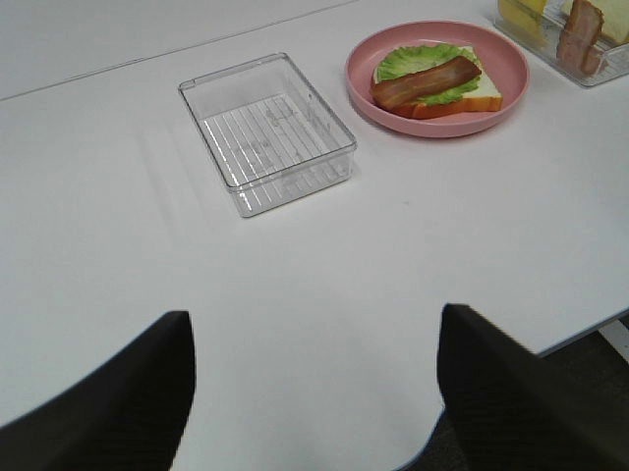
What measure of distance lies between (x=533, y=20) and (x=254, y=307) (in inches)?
19.48

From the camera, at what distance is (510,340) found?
9.8cm

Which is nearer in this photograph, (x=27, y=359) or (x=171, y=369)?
(x=171, y=369)

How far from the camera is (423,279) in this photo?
0.418 meters

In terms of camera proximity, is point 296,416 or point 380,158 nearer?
point 296,416

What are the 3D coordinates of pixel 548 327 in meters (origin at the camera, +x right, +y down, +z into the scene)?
(0.185, 0.089, 0.383)

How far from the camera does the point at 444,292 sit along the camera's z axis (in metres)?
0.408

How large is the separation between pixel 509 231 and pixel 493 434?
0.385 metres

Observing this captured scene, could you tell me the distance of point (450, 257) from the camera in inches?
16.95

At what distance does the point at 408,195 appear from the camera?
48.3cm

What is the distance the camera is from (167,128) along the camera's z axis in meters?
0.576

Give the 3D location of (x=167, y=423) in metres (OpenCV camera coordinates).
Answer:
(-0.030, 0.043, 0.101)

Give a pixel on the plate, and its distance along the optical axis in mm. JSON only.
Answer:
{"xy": [442, 129], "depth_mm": 511}

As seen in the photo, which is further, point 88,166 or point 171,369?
point 88,166

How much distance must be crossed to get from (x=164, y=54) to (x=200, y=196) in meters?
0.293

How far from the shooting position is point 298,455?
0.332 m

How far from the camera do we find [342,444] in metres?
0.336

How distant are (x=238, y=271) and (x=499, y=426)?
0.362 meters
